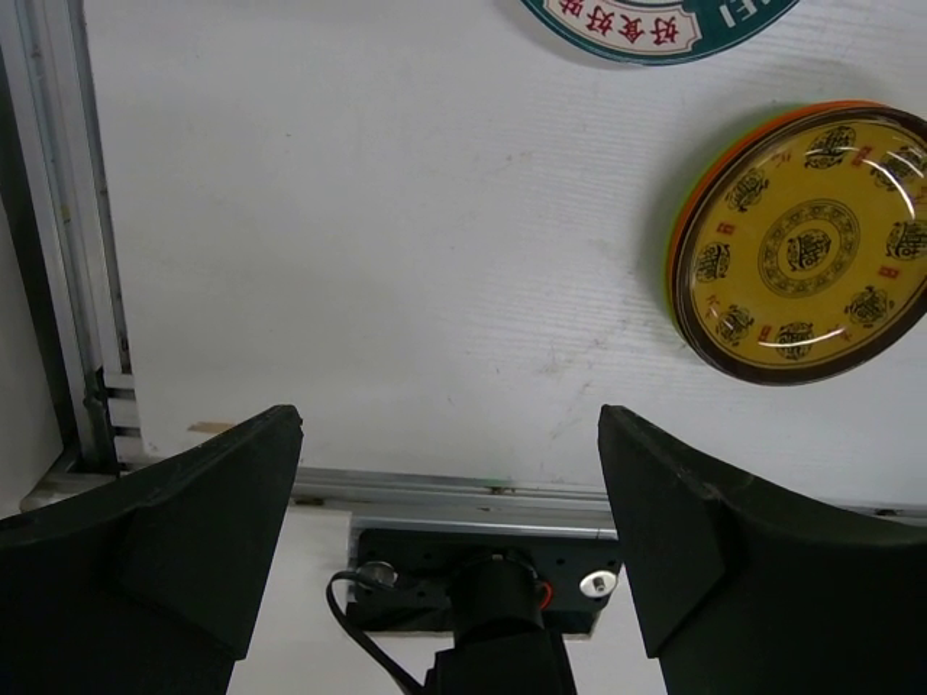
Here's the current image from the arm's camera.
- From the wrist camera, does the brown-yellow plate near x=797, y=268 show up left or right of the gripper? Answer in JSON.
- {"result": "right"}
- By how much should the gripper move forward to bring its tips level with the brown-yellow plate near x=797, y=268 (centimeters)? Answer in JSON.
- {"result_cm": 14.9}
